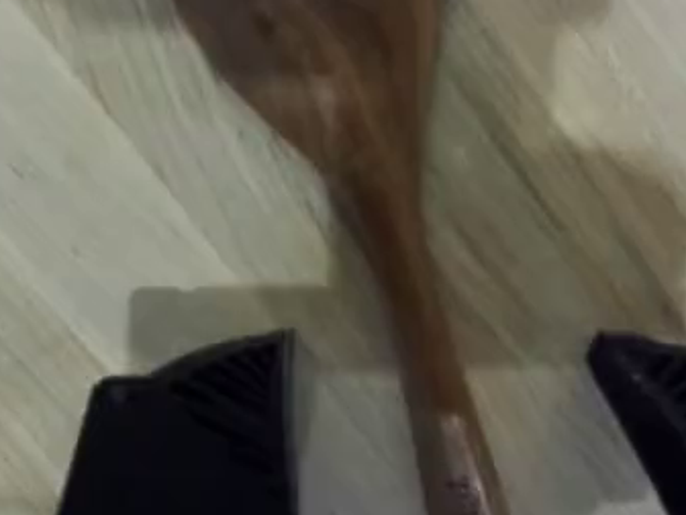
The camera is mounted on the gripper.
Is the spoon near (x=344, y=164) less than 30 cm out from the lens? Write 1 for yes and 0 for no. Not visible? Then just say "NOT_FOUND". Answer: 1.
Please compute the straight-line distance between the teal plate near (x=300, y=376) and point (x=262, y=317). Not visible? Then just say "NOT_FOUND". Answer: NOT_FOUND
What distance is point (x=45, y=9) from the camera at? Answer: Maybe 18.0 cm.
